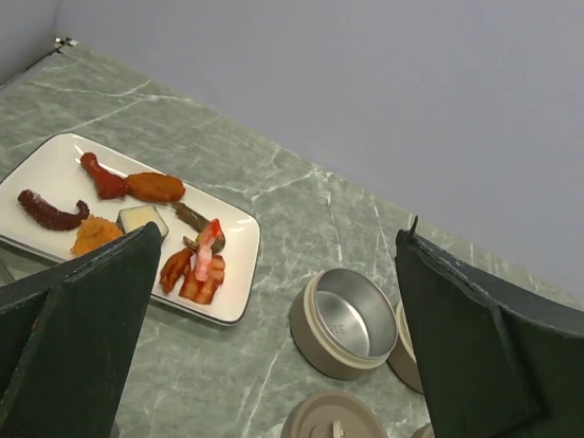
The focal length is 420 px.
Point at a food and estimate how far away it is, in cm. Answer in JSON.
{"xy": [125, 215], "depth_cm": 41.0}
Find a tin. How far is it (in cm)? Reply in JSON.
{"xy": [346, 322], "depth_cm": 49.0}
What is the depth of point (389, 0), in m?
0.561
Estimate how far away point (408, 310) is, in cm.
13.2
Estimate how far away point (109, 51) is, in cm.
62.9
